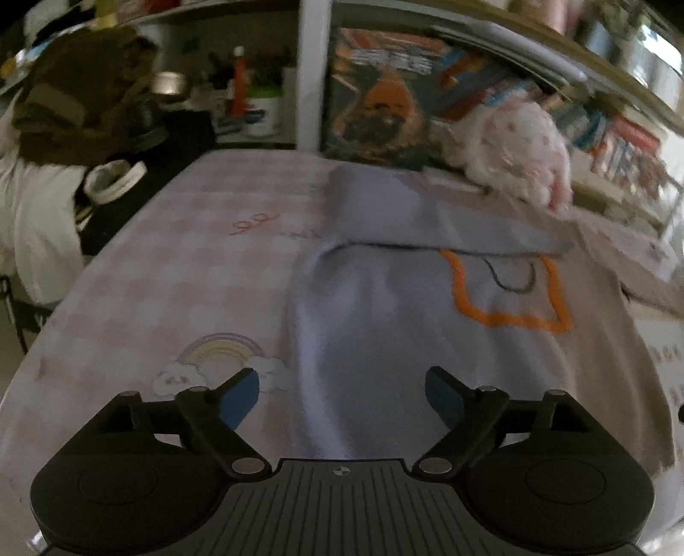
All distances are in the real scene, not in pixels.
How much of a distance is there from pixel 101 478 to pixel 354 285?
232 millimetres

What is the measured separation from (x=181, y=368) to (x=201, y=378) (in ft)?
0.060

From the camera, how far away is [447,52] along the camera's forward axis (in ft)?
1.468

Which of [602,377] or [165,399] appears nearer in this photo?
[165,399]

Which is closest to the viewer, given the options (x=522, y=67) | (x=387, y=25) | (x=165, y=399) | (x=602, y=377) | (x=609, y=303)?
(x=165, y=399)

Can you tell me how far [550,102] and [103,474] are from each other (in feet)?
2.584

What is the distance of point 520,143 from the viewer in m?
0.416

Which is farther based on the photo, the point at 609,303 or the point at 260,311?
the point at 609,303

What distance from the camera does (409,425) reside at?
7.09 inches

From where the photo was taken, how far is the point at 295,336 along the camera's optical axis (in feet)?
0.746

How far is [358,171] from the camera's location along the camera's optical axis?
39.2 centimetres

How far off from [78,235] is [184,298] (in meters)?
0.220

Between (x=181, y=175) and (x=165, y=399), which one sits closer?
(x=165, y=399)

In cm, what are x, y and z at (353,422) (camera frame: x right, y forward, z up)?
(0.6, 17.9, -7.6)

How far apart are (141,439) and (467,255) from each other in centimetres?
30.4

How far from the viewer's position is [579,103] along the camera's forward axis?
46.2 cm

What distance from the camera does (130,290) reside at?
0.253 m

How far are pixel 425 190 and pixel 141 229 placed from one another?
37.4 centimetres

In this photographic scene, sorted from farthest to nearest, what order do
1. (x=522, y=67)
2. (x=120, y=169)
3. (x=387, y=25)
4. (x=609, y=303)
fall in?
(x=387, y=25) → (x=522, y=67) → (x=120, y=169) → (x=609, y=303)

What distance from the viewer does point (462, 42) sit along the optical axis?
0.417 m

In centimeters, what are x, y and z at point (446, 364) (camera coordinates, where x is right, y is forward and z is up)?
(7.4, 21.6, -5.0)

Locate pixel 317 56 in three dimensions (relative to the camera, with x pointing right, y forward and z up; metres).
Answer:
(-0.040, 0.408, 0.382)

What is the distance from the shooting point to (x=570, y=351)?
0.761ft
